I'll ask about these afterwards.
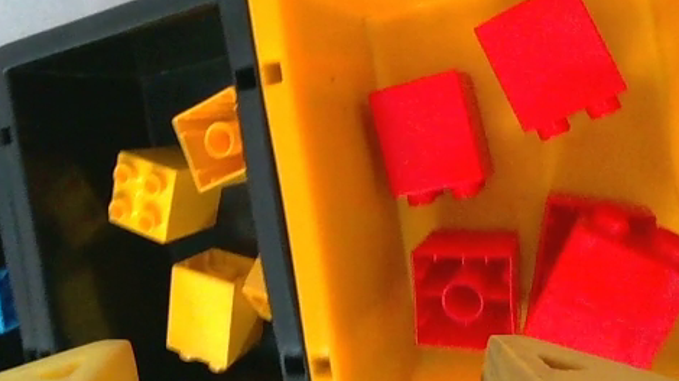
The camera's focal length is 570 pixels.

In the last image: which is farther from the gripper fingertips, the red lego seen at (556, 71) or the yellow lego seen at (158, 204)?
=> yellow lego
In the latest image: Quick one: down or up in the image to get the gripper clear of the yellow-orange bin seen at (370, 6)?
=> down
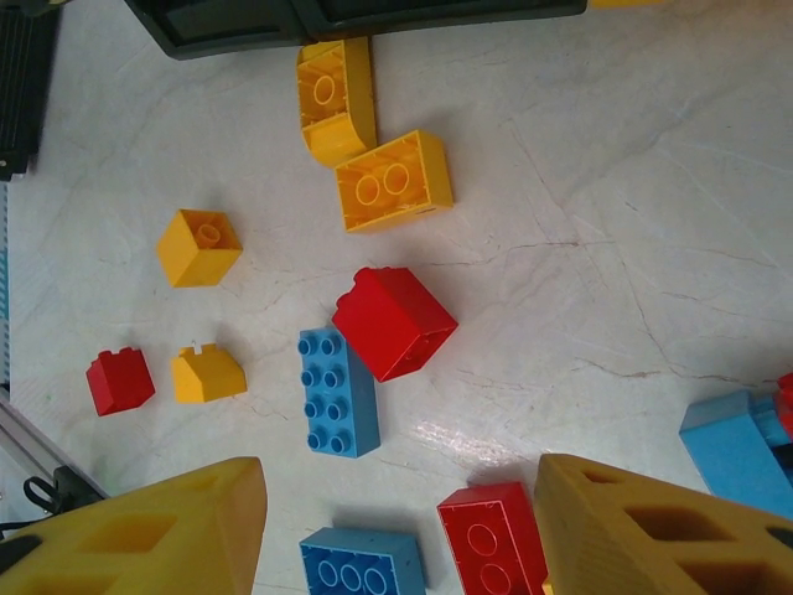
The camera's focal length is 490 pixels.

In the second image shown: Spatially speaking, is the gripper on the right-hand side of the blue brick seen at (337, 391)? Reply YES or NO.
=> YES
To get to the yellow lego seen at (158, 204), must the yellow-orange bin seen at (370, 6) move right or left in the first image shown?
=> left
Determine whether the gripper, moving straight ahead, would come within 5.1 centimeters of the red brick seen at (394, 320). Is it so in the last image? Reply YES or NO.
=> YES
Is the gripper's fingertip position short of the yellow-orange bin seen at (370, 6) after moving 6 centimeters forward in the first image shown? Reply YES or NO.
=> YES
